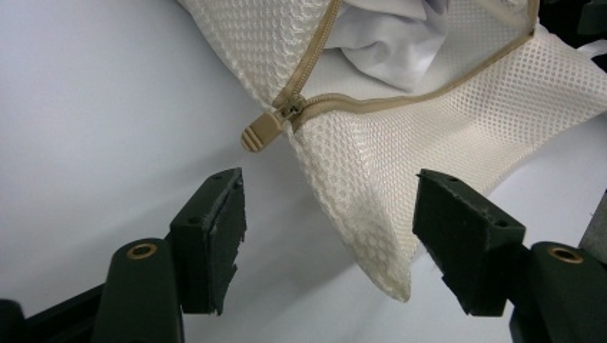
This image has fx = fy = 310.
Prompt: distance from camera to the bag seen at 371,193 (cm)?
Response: 12.5 centimeters.

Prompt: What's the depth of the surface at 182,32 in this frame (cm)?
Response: Roughly 20.1 centimeters.

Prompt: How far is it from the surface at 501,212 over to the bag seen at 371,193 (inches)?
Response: Around 2.1 inches.

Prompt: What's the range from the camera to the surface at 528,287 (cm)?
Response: Around 6.3 centimeters.

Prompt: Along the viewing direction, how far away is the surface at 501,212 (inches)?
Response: Close to 2.9 inches.

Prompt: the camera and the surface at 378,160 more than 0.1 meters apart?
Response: Yes

